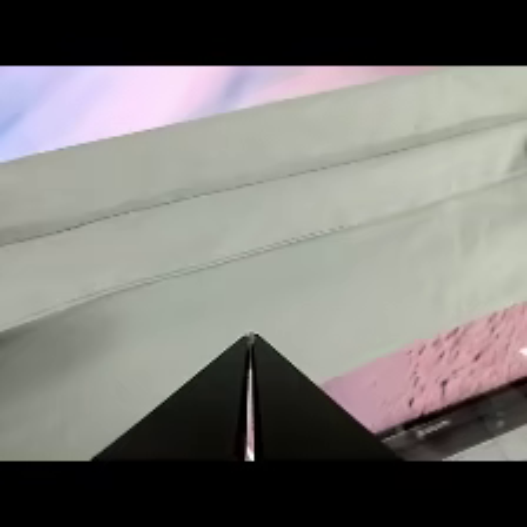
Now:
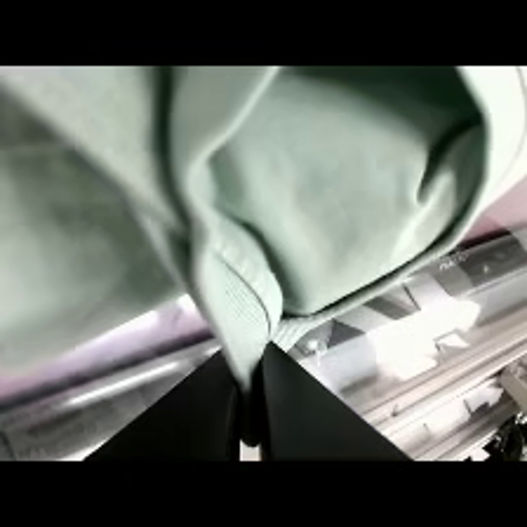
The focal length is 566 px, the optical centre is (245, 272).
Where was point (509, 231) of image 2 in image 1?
[492, 394]
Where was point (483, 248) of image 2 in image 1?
[465, 411]
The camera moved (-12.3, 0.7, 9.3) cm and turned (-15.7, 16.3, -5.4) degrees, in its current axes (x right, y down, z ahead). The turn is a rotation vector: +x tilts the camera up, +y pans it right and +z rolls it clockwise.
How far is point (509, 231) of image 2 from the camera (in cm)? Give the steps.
In image 1: (492, 394)
Lens distortion: small
Corrected for the turn = (492, 394) rotated by (15.7, -16.3, 5.4) degrees = (309, 246)
Disparity in x = 309 - 509 = -200 px
Pixels from centre = 309 - 245 = 64 px
Depth = (focal length * move right - pixels from centre * move ahead) / disparity = (566 * (-12.3) - 64 * 9.3) / (-200) = (-6961.8 - 595.2) / (-200) = -7557 / (-200) = 37.8 cm
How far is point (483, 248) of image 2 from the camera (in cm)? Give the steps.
In image 1: (465, 411)
Lens distortion: small
Corrected for the turn = (465, 411) rotated by (15.7, -16.3, 5.4) degrees = (284, 260)
Disparity in x = 284 - 483 = -199 px
Pixels from centre = 284 - 245 = 39 px
Depth = (focal length * move right - pixels from centre * move ahead) / disparity = (566 * (-12.3) - 39 * 9.3) / (-199) = (-6961.8 - 362.7) / (-199) = -7324.5 / (-199) = 36.8 cm
